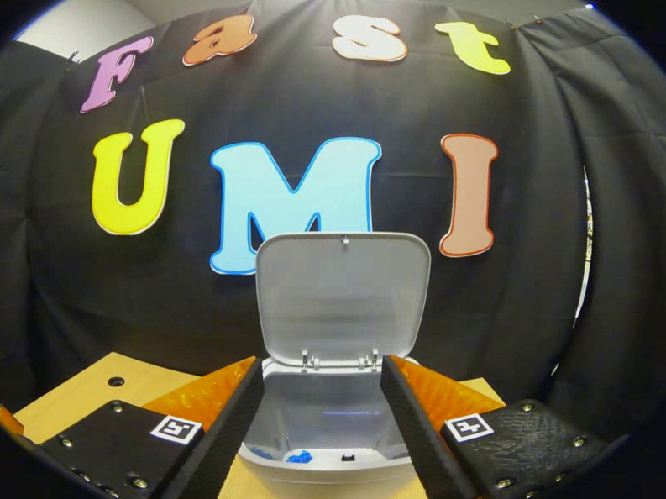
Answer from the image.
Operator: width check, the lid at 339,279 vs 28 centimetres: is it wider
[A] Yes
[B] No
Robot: [B] No
